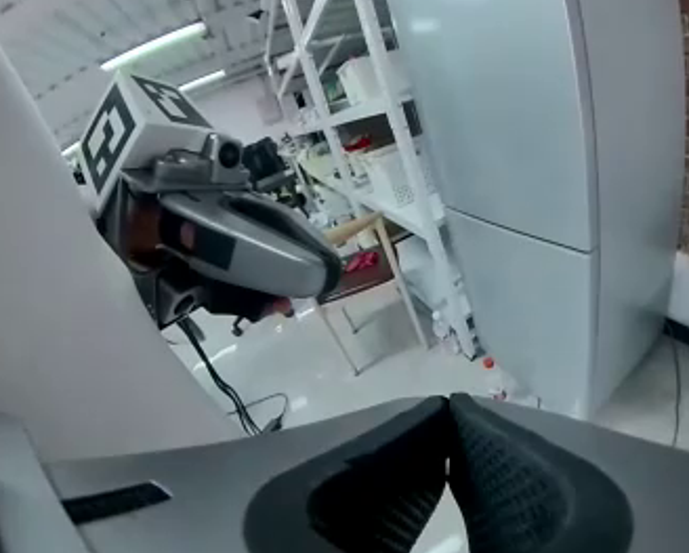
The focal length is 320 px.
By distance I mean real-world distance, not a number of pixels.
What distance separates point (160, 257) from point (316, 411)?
55.67 inches

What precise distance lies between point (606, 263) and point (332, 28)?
1.552 metres

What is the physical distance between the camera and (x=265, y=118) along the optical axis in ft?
19.275

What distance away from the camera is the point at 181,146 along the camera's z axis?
197 mm

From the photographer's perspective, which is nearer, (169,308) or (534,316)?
(169,308)

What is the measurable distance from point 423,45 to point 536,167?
0.434 metres

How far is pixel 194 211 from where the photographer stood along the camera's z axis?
0.181 m

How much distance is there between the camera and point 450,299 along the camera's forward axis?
119.3 cm

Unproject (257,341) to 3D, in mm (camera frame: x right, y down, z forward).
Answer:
(-582, 430, 2191)

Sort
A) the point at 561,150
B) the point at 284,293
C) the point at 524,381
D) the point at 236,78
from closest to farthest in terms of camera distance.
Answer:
the point at 284,293, the point at 561,150, the point at 524,381, the point at 236,78

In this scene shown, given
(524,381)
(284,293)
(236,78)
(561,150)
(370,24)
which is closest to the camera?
(284,293)

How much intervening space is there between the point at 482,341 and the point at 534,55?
1125mm

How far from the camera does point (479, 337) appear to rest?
1.248m

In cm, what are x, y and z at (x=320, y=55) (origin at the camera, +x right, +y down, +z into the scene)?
(-21.5, -129.9, 169.3)

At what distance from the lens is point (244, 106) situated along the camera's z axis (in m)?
5.687

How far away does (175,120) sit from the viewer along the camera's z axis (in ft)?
0.625

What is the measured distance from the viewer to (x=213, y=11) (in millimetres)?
3593

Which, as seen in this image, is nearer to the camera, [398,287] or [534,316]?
[534,316]

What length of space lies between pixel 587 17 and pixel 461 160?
1.548 ft

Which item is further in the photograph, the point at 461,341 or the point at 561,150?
the point at 461,341

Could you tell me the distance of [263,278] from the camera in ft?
0.602

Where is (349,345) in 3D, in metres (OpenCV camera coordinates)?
(0.021, 0.377, 1.767)

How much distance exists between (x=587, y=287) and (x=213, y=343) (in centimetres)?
239.5
